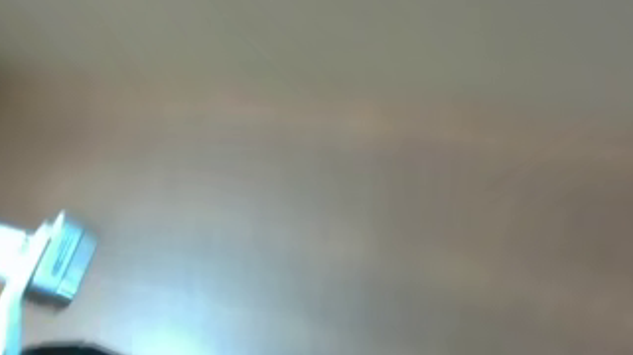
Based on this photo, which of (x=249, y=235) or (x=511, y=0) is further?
(x=249, y=235)

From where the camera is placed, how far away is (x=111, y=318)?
552mm

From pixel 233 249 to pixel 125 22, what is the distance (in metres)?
0.308

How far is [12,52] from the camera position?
0.849 metres

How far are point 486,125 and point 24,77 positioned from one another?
602mm

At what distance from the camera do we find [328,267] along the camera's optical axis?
533mm

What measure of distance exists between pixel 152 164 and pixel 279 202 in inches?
6.26

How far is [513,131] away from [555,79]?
51 mm

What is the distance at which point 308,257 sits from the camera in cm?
54.4

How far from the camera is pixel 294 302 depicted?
1.705 ft

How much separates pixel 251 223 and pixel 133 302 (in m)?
0.129

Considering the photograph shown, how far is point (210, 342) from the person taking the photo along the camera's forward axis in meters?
0.515

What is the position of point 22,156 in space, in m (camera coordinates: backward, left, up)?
(-0.727, 0.353, 0.025)

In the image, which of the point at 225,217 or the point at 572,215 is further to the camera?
the point at 225,217

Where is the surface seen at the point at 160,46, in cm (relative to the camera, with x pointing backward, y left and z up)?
(-71.7, 17.8, 14.9)

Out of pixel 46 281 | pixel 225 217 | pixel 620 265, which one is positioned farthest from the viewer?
pixel 225 217

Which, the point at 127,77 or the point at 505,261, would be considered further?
the point at 127,77

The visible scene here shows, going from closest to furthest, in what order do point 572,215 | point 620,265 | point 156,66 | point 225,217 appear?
point 620,265
point 572,215
point 225,217
point 156,66

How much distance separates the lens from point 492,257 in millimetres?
505

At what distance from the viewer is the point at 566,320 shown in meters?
0.463

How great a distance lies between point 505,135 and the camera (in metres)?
0.571

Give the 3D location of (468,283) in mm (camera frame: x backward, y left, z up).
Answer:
(-497, -111, -80)

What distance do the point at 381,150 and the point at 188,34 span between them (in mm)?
250
